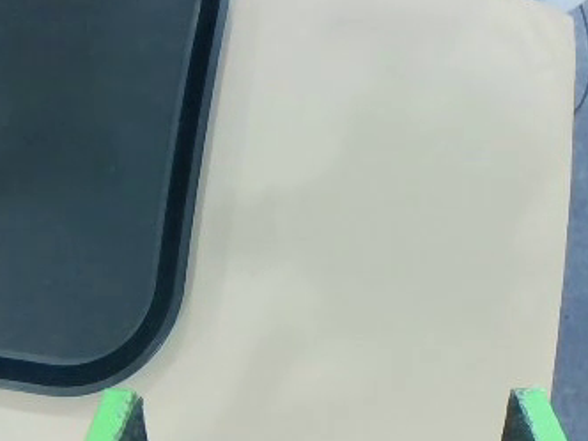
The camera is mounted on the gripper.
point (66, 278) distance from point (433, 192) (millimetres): 204
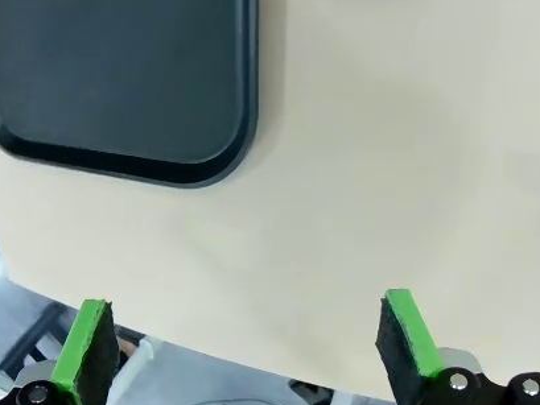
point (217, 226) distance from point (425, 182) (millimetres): 149
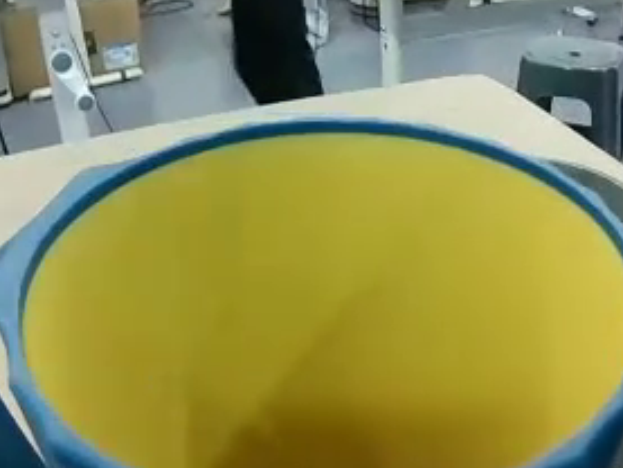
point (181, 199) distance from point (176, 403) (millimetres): 37
